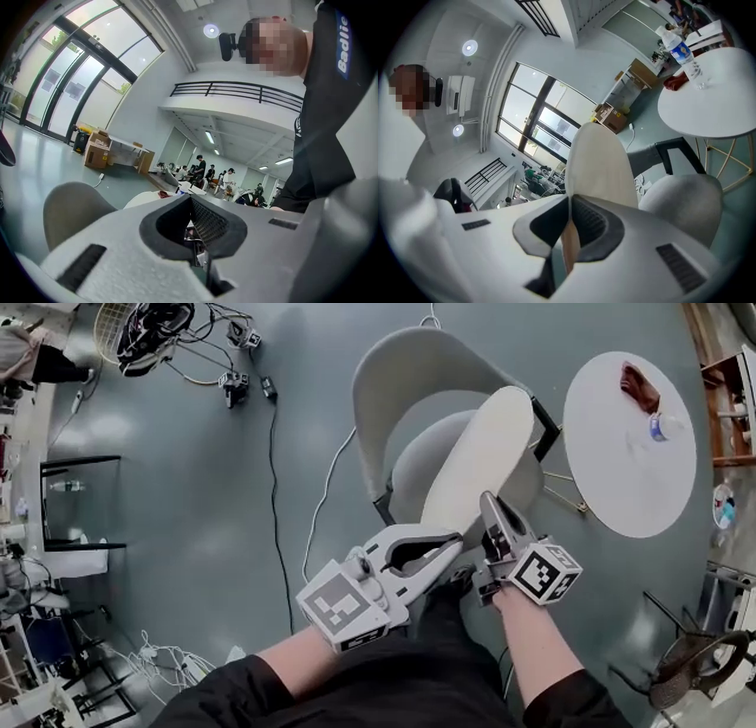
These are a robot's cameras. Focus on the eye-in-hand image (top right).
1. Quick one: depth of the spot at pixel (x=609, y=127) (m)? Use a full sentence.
The estimated depth of the spot at pixel (x=609, y=127) from the camera is 1.969 m.
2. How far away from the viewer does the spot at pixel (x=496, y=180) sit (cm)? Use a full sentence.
Looking through the camera, the spot at pixel (x=496, y=180) is about 314.3 cm away.
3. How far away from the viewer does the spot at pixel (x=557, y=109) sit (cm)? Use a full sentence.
The spot at pixel (x=557, y=109) appears at a camera distance of 295.3 cm.
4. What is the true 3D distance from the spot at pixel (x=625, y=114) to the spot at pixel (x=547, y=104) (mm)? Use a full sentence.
The 3D distance between the spot at pixel (x=625, y=114) and the spot at pixel (x=547, y=104) comes to 2507 mm.
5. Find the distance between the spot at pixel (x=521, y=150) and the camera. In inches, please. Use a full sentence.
In this image, the depth of the spot at pixel (x=521, y=150) is roughly 149.4 in.
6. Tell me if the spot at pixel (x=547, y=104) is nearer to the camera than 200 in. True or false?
True
